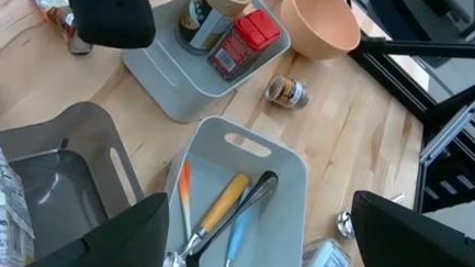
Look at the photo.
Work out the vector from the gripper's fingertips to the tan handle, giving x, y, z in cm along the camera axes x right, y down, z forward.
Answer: [-0.9, 4.1, 30.2]
